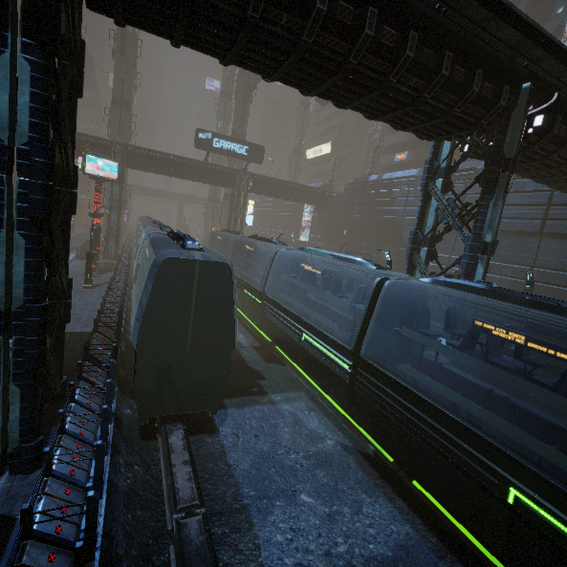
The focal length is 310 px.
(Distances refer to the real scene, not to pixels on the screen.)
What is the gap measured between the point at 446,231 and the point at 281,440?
35.3 feet

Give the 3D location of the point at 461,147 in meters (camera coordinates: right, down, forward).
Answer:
(7.97, -6.12, 13.83)

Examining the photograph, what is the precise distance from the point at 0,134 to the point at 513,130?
14.5 meters

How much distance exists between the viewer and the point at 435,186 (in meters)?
12.8

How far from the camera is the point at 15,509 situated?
568 centimetres

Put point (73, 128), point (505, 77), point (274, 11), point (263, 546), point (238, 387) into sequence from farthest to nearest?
point (238, 387) > point (505, 77) > point (73, 128) > point (263, 546) > point (274, 11)

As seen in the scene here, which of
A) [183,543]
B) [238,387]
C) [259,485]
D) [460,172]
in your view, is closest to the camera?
[183,543]

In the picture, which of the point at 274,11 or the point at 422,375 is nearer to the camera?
the point at 274,11

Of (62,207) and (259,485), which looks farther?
(259,485)

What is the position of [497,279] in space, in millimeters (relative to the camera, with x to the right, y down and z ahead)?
(15780, -322, 23093)

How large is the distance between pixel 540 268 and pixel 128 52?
159 feet

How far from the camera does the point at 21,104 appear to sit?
16.7 feet

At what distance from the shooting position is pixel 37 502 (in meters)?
5.13

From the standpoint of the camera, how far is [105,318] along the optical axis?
13997 millimetres

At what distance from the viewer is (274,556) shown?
6774 millimetres

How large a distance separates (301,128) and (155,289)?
6046 cm

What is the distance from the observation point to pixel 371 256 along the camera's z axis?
34.4 m

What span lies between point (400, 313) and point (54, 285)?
10.2 meters

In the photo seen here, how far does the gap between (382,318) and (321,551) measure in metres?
6.20

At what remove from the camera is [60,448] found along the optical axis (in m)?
6.29

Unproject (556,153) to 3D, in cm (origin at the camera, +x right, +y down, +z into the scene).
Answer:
(1045, -500, 1190)

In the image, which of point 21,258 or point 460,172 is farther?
point 460,172

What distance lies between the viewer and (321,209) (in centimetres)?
4463
